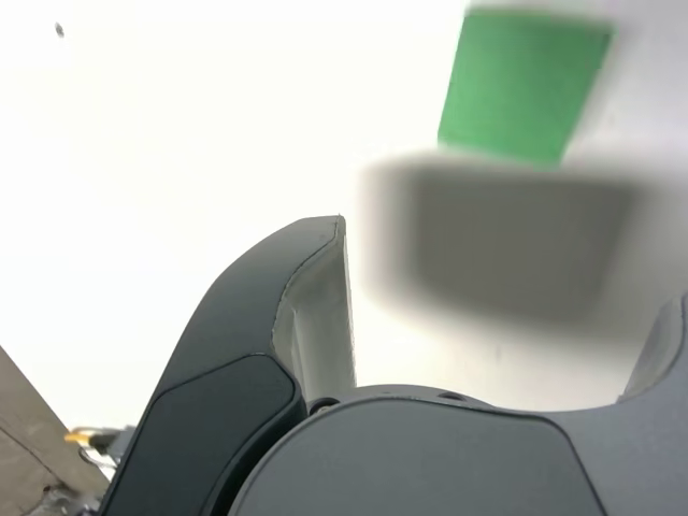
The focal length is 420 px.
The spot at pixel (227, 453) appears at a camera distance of 6.1 centimetres.
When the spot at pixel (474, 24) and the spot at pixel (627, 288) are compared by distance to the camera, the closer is the spot at pixel (474, 24).
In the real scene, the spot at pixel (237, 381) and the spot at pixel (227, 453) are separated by 1.3 centimetres, point to point.
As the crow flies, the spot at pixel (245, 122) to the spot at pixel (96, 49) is 8.3 centimetres.
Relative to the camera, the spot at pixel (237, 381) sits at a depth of 7.1 centimetres.
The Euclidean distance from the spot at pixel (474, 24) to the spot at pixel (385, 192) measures 8.8 centimetres.
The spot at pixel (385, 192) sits 20.0 centimetres from the camera.
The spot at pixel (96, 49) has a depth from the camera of 20.3 centimetres.
